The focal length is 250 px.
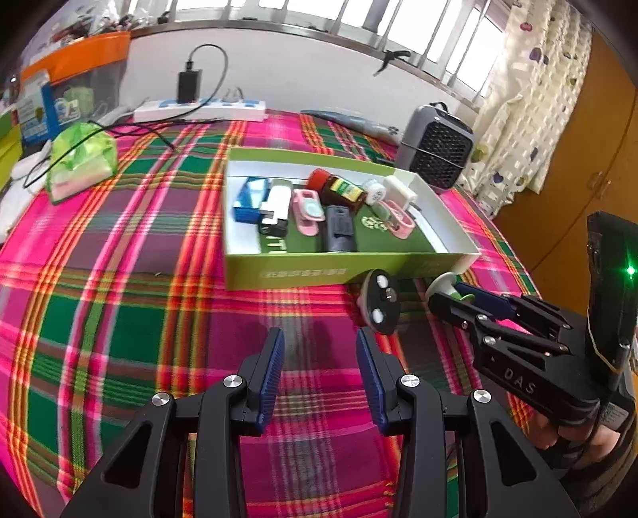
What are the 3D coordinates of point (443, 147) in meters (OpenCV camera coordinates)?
(0.183, -0.180, 0.292)

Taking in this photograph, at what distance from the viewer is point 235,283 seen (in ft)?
0.49

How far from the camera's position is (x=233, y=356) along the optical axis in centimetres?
12.9

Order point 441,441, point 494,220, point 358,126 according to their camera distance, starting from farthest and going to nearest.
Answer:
point 494,220
point 358,126
point 441,441

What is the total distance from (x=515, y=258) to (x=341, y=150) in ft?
1.18

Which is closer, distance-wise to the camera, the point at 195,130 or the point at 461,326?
the point at 461,326

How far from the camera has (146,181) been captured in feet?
0.66

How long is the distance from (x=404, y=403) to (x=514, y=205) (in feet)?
3.84

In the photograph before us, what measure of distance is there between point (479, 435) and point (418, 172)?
1.159ft

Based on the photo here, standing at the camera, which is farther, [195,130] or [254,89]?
[254,89]

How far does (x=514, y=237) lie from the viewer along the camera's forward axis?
2.735 feet

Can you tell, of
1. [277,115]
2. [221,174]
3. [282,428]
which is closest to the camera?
[282,428]

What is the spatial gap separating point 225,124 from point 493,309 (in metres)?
0.44

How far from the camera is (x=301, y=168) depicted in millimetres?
251

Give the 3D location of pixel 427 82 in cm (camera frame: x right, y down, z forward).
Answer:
(33.4, -57.3, 52.8)

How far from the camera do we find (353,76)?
19.77 inches

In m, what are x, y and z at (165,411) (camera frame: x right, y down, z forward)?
(-0.048, 0.044, 0.057)

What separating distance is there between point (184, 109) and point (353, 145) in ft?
1.03

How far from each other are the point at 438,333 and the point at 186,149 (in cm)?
34.8

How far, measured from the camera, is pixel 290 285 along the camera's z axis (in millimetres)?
167

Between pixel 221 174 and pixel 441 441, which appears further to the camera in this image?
pixel 221 174

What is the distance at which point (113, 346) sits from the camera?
106 mm

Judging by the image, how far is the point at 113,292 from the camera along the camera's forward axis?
4.94 inches
